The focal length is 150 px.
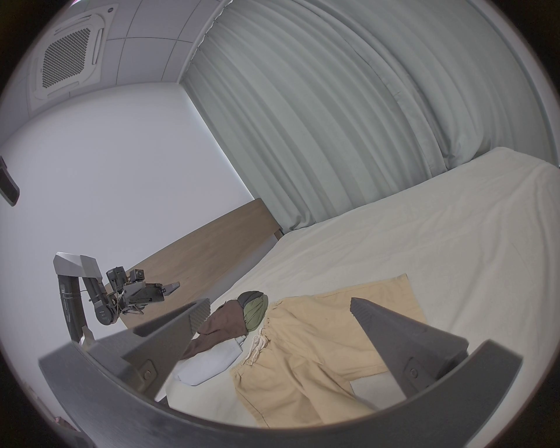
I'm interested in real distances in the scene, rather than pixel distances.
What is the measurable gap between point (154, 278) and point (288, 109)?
152.3 centimetres

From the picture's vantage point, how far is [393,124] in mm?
714

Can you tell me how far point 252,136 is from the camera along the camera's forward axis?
1.286 m

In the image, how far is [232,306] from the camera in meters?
0.621

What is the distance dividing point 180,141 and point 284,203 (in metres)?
1.218

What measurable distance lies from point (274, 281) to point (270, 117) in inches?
48.98

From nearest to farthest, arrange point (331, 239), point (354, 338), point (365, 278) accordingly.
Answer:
1. point (354, 338)
2. point (365, 278)
3. point (331, 239)

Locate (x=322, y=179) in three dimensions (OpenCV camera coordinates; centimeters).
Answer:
(33.7, -35.1, 113.2)

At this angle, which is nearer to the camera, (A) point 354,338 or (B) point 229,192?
(A) point 354,338

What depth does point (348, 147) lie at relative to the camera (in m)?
0.930

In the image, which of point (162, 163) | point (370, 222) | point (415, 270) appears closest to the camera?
point (415, 270)

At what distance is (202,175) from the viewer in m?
1.294

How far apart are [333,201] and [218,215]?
0.987m

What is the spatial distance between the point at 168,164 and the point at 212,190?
18.52 inches

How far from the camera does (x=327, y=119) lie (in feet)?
2.967

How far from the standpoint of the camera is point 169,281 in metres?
0.804

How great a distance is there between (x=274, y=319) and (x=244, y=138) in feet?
4.767

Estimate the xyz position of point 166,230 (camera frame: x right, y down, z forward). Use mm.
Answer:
(-832, 46, 966)

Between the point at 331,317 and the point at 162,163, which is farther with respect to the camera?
the point at 162,163

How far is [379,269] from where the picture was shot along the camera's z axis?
1.358ft

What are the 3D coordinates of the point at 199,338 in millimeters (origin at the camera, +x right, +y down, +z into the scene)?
(-339, 486, 504)

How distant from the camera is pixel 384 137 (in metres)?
0.780

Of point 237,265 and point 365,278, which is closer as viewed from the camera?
point 365,278
